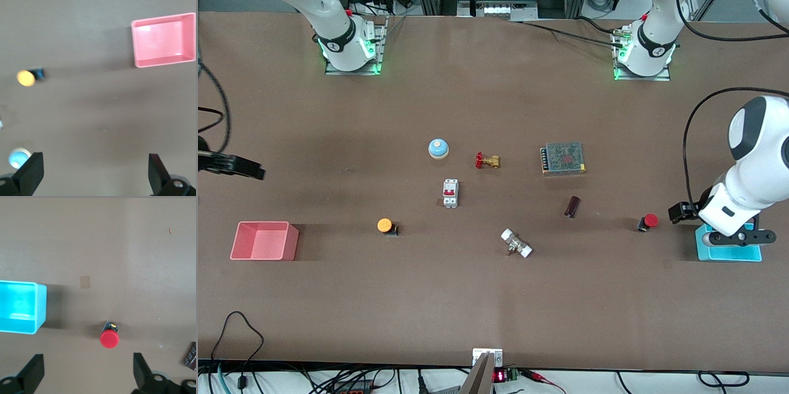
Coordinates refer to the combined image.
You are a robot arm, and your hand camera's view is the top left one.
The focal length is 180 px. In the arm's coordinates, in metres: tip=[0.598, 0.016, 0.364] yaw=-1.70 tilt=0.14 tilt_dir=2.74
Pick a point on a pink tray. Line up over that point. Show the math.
Pink tray: at (165, 39)
Going straight down, the gripper lands at: (109, 81)
Error right in the picture ≈ 0.152 m
Error up in the picture ≈ 0.116 m
Picture right, in the arm's axes = (cos(yaw), sin(yaw)) = (cos(-1.70), sin(-1.70)) = (-0.129, -0.992)
Picture up, in the arm's axes = (-sin(yaw), cos(yaw)) = (0.992, -0.129)
Move = error right × picture right + error up × picture up = 0.152 × (-0.129, -0.992) + 0.116 × (0.992, -0.129) = (0.095, -0.166) m
New position = tip + move = (0.598, 0.016) + (0.095, -0.166) = (0.693, -0.150) m
Distance to move = √(0.095² + (-0.166)²) = 0.191 m
Already lined up (within 0.02 m)? 0.191 ≥ 0.02, so no
